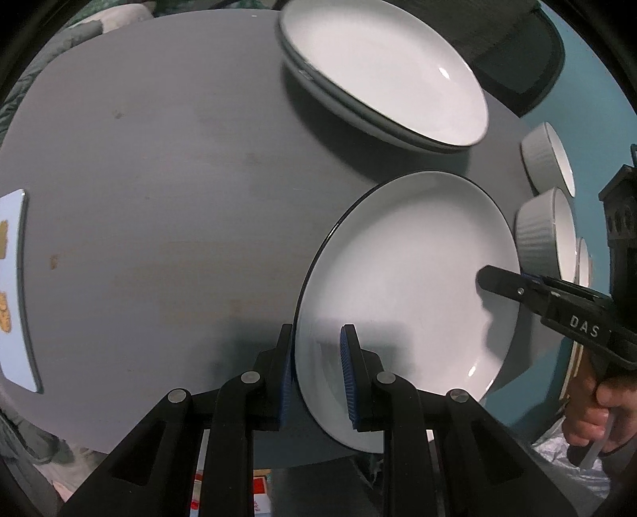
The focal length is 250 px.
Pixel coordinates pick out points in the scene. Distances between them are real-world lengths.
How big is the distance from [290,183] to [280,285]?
5.7 cm

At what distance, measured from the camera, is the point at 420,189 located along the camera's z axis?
0.116 metres

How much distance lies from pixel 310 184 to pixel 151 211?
0.091 m

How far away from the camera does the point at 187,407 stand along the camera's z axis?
0.060 m

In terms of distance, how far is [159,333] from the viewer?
108mm

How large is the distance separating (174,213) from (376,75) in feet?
0.573

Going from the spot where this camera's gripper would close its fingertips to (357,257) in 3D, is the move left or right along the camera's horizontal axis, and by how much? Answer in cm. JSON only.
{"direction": "right", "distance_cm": 2.0}

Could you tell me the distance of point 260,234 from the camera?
125mm

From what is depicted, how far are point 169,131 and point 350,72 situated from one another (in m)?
0.130

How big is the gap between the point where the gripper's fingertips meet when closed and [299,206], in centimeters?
6.9

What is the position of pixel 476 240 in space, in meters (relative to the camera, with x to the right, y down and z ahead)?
(0.109, -0.019, 0.140)

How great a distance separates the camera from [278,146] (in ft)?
0.421

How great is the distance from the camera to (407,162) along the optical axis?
6.11 inches

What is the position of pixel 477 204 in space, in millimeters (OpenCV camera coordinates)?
(102, -41, 126)

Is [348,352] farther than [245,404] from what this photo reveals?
Yes

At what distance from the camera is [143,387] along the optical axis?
10.2cm

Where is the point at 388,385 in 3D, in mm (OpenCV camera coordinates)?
(23, 38, 70)

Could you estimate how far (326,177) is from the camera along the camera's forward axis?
0.137 m

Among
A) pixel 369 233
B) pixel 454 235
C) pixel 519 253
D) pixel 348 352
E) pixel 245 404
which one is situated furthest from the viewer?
pixel 519 253

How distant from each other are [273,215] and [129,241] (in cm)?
8.3

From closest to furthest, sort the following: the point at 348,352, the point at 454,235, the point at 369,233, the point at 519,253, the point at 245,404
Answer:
the point at 245,404, the point at 348,352, the point at 369,233, the point at 454,235, the point at 519,253

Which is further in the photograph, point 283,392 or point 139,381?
point 139,381

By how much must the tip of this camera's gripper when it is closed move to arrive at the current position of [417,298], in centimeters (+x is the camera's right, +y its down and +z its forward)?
(6.1, -1.6, 0.7)

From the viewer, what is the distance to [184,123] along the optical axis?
111 millimetres

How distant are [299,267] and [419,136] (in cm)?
9.9

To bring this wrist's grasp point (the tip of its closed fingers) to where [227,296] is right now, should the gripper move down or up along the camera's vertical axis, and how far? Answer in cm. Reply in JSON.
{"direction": "up", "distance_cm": 2.0}

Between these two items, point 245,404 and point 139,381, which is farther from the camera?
point 139,381
